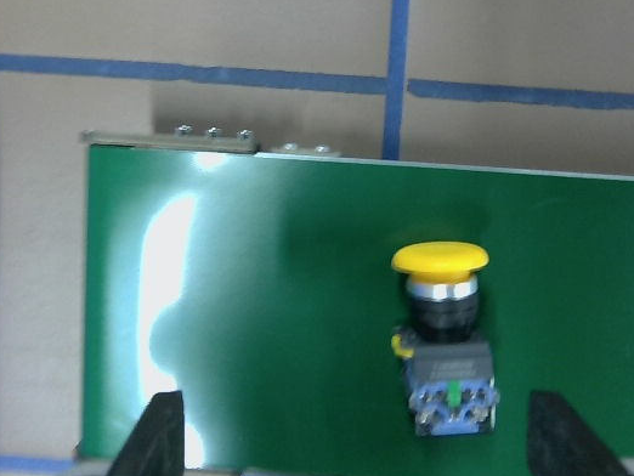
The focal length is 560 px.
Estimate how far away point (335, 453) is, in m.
0.264
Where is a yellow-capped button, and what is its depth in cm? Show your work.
Position in the image: (440, 261)
Edge pixels: (391, 262), (487, 262)
Apparent span = 487 - 391 = 96 px
Physical span ≈ 4.3 cm
Depth = focal length · physical span / apparent span = 560 · 4.3 / 96 = 25.1 cm
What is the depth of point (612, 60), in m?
0.320
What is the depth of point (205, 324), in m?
0.263
